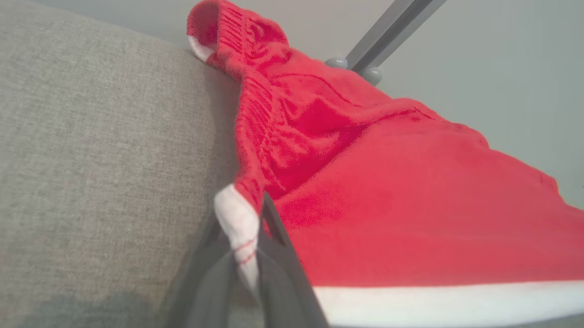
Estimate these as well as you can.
[request] Next: the point at (x=87, y=54) or the point at (x=538, y=128), which is closer to the camera? Format: JSON
[reply] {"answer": "point at (x=87, y=54)"}
[request] Next: the point at (x=75, y=269) or the point at (x=16, y=54), which is closer to the camera? Format: JSON
[reply] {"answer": "point at (x=75, y=269)"}
[request] Next: the point at (x=489, y=13) or the point at (x=155, y=313), which is closer to the camera? Format: JSON
[reply] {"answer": "point at (x=155, y=313)"}
